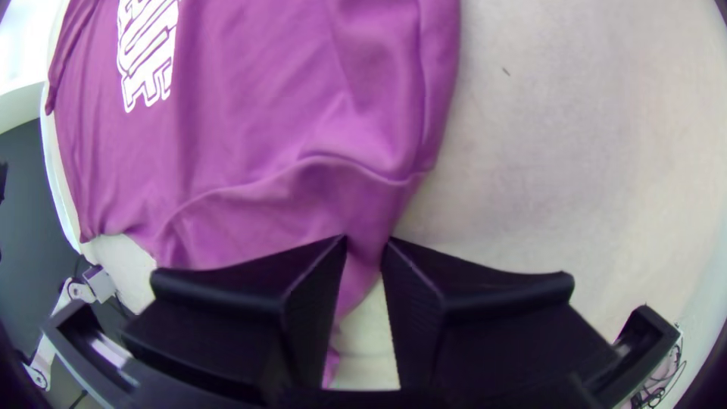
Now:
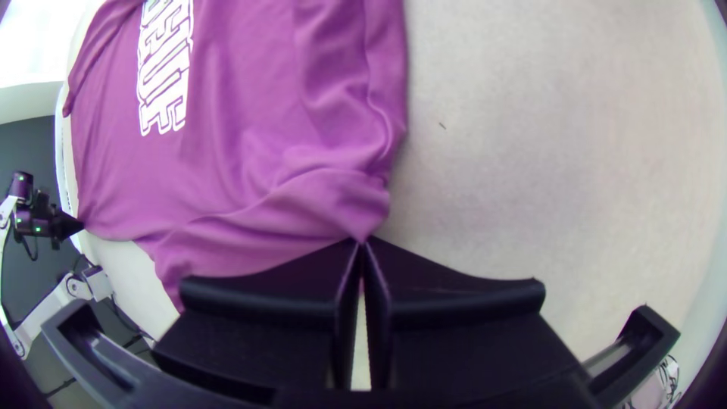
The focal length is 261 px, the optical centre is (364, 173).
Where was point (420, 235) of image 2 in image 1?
[481, 199]
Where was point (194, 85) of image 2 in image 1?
[184, 40]
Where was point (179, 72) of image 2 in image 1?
[167, 31]
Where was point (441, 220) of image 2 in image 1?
[504, 179]
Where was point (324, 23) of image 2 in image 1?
out of view
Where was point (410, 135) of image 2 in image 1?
[470, 83]
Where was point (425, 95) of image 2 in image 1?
[485, 37]
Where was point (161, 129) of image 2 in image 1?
[148, 101]
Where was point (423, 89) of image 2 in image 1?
[483, 30]
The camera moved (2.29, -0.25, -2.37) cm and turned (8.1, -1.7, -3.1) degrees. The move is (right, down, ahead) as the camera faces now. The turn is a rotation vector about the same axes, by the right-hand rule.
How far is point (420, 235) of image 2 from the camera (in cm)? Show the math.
Match in image 1: (481, 199)
Lens distortion: too large to triangulate
Depth ≈ 11.8 cm
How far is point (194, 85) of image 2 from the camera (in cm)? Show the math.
Match in image 1: (184, 40)
Lens distortion: too large to triangulate
Depth ≈ 12.8 cm
